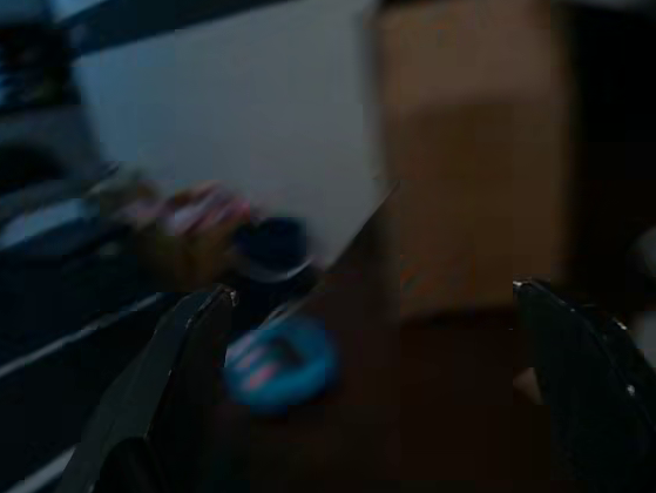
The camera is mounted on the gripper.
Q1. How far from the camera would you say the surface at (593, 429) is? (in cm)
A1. Approximately 8.0 centimetres

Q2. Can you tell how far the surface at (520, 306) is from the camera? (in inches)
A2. Approximately 4.2 inches

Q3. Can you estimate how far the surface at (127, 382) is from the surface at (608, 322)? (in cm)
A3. Approximately 8.0 centimetres

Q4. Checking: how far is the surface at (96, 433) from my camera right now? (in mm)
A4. Approximately 68 millimetres

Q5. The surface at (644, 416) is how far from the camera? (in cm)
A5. Approximately 6.8 centimetres

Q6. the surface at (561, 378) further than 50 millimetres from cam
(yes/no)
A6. Yes

